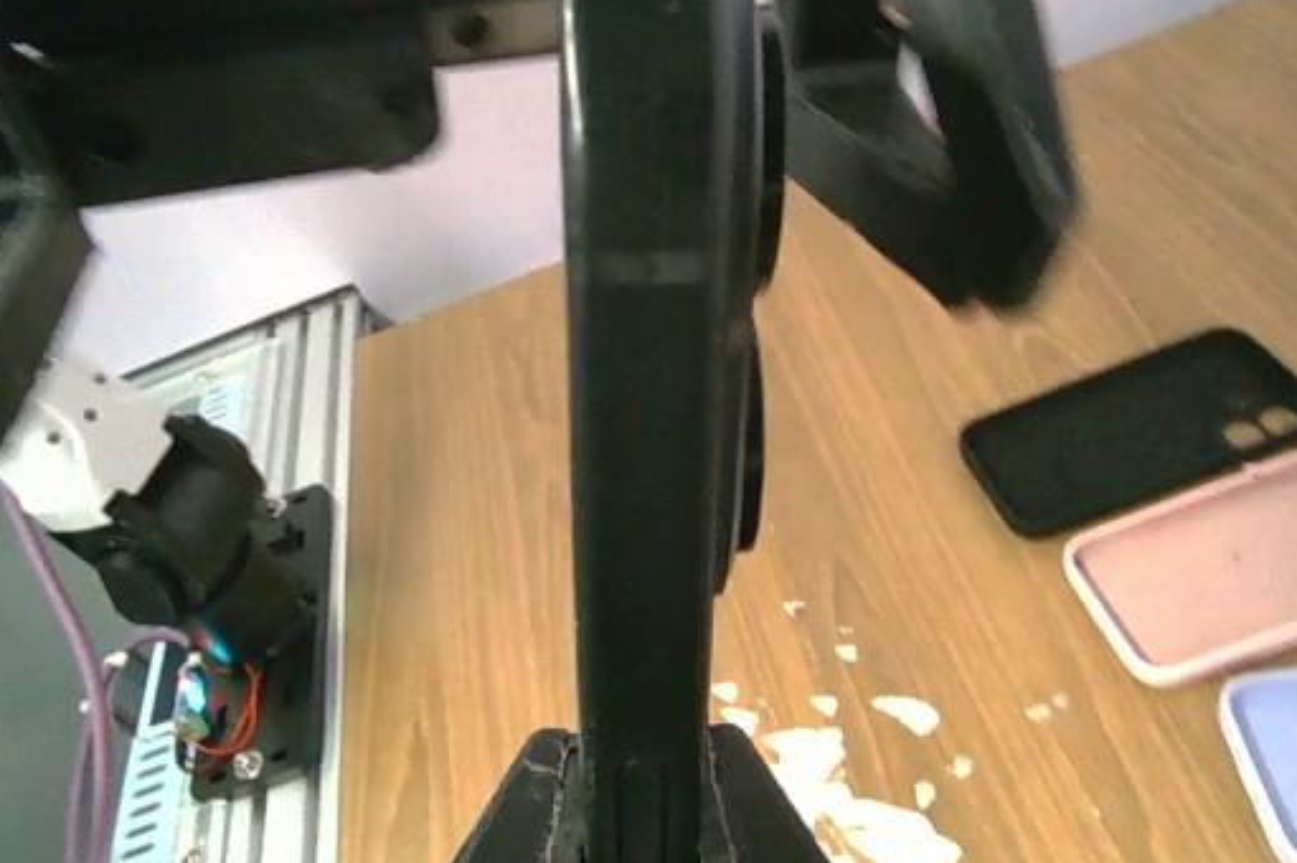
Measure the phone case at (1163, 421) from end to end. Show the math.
Actual size ≈ 15.4 cm
Opposite edges: (984, 490), (1290, 373)
Size in the image = √((1290 - 984)² + (490 - 373)²) = 328 px
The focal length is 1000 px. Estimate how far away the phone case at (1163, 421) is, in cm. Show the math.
Depth = focal length × actual size / size in the image = 1000 × 15.4 / 328 = 47.0 cm
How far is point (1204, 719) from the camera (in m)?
0.384
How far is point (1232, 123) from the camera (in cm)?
60.0
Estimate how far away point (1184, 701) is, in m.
0.390
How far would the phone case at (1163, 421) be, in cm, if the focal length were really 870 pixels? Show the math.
Depth = focal length × actual size / size in the image = 870 × 15.4 / 328 = 40.8 cm
